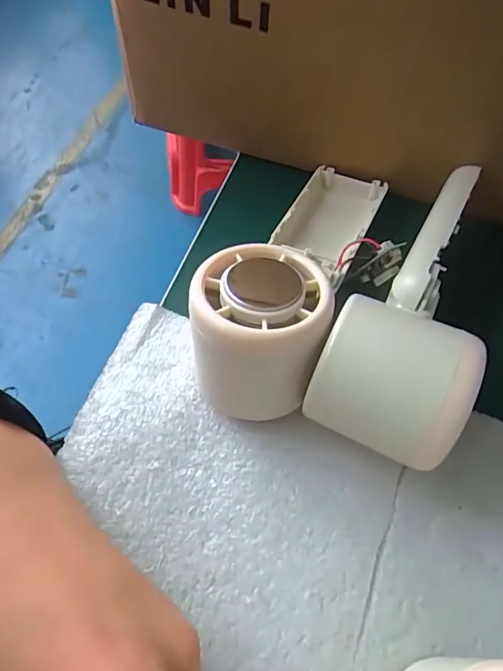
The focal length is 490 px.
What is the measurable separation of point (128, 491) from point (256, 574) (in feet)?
0.200

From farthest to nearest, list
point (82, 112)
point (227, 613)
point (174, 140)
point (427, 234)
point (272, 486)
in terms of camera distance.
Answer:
point (82, 112), point (174, 140), point (427, 234), point (272, 486), point (227, 613)

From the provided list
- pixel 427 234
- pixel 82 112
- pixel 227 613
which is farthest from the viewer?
pixel 82 112

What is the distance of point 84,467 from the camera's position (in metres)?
0.205

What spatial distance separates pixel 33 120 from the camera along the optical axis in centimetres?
131.6

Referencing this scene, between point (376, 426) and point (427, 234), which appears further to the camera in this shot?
point (427, 234)

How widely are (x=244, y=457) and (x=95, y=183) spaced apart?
1199 millimetres

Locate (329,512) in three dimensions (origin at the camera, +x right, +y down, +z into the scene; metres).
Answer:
(0.032, 0.071, 0.198)

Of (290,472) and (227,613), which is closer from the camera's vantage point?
(227,613)

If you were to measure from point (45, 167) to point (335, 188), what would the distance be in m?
1.172

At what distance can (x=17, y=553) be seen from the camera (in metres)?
0.142

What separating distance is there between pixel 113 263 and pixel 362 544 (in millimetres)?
1079

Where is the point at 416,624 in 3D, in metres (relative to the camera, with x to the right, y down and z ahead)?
(0.061, 0.107, 0.181)

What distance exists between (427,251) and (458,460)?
9.2 centimetres

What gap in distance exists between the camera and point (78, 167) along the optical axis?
1.242m

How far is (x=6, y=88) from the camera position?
4.391 ft

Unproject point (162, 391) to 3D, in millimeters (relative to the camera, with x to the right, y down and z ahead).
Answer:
(-41, 26, 223)

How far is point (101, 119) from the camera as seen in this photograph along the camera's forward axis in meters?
1.345

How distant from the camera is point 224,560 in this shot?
0.190 m

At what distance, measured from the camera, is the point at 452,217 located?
230 millimetres

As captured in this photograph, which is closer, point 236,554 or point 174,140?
point 236,554

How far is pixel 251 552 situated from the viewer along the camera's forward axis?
19.2cm

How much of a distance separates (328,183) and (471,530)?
19.9cm
